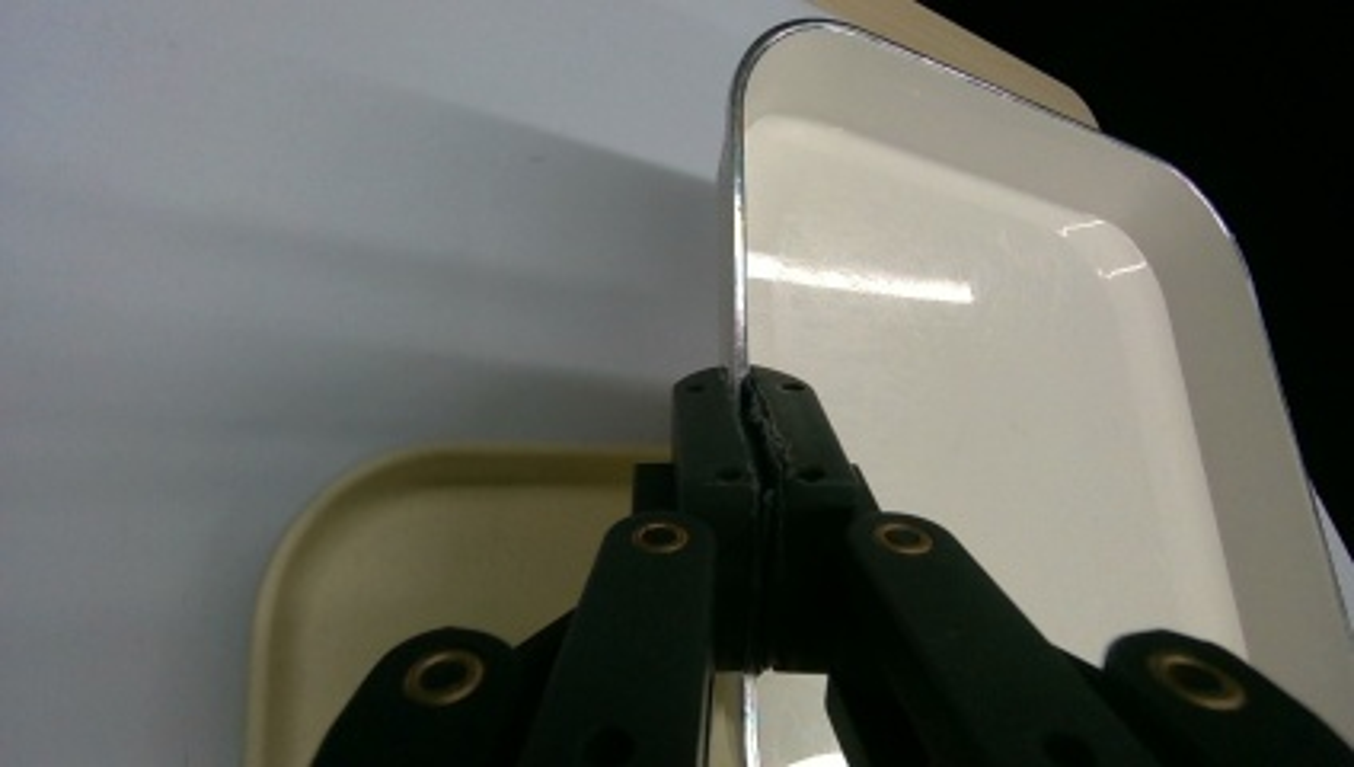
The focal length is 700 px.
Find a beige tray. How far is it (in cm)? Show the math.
Pixel: (432, 541)
Opposite edges: (250, 664), (617, 451)
Apparent size = √((617 − 250)² + (664 − 451)²) = 424 px
Actual size ≈ 8.7 cm
Distance from the camera = focal length × actual size ÷ apparent size = 700 × 8.7 ÷ 424 = 14.4 cm
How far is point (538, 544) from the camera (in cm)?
16.3
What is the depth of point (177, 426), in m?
0.136
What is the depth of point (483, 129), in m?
0.203
